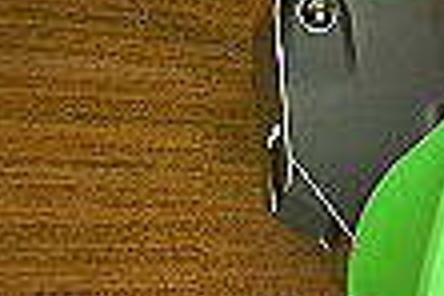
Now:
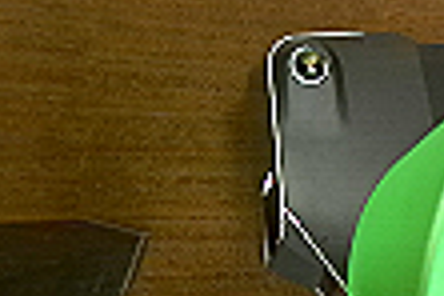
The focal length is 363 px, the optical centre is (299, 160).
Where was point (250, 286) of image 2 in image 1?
hidden
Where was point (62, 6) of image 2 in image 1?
out of view
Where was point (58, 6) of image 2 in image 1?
out of view
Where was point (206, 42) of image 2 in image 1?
out of view
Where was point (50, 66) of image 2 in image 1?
out of view
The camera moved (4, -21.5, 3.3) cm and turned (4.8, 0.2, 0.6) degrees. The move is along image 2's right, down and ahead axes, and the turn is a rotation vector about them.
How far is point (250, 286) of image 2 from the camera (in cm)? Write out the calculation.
In image 1: hidden, so can't triangulate
Estimated depth ≈ 72.3 cm
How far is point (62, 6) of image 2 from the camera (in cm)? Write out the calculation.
In image 1: out of view, so can't triangulate
Estimated depth ≈ 72.1 cm
